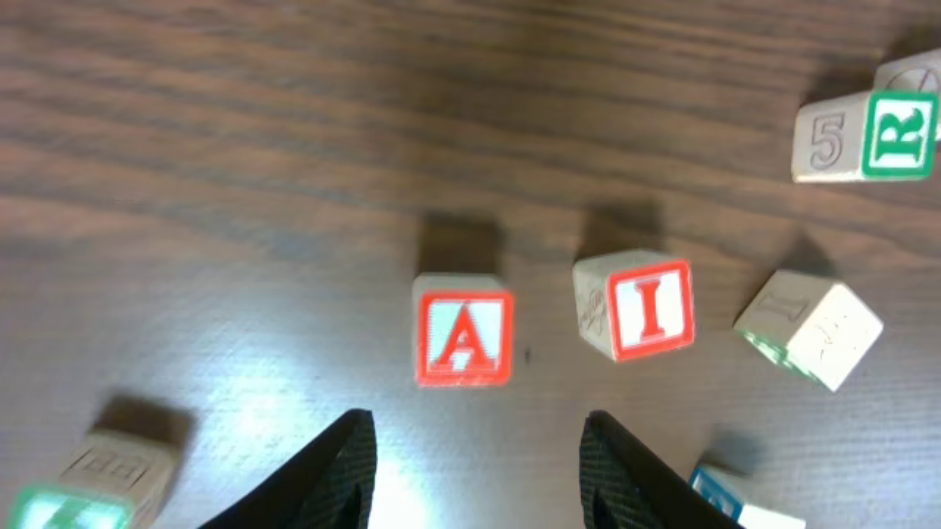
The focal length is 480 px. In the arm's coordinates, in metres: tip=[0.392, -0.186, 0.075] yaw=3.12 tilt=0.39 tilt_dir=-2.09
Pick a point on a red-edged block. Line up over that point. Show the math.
Red-edged block: pixel (465, 316)
Going straight down, the gripper lands at: (437, 354)
Offset right in the image ≈ 0.009 m
Offset up in the image ≈ 0.011 m
Image right, in the arm's axes = (cos(yaw), sin(yaw)) = (cos(3.12), sin(3.12)) = (-1.000, 0.022)
Image up, in the arm's axes = (-sin(yaw), cos(yaw)) = (-0.022, -1.000)
Move = offset right × image right + offset up × image up = 0.009 × (-1.000, 0.022) + 0.011 × (-0.022, -1.000) = (-0.009, -0.011) m
New position = tip + move = (0.392, -0.186) + (-0.009, -0.011) = (0.383, -0.197) m
Distance to move = √((-0.009)² + (-0.011)²) = 0.014 m
Lined up to begin with (within 0.02 m)? 0.014 < 0.02, so yes
